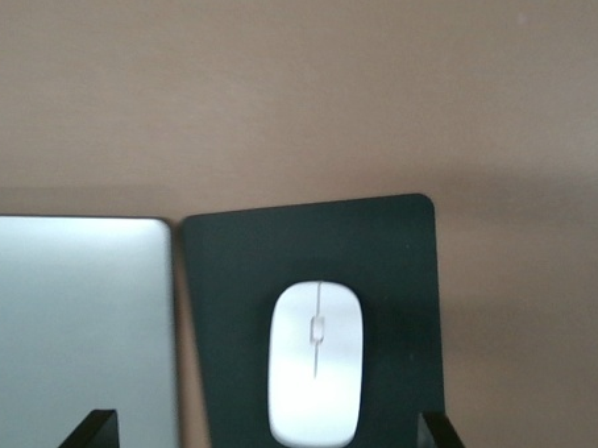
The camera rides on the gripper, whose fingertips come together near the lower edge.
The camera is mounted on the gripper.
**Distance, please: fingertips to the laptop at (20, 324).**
The laptop at (20, 324) is 244 mm away.

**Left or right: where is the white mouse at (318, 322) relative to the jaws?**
Right for the white mouse at (318, 322).

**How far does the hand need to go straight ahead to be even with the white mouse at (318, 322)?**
About 155 mm.

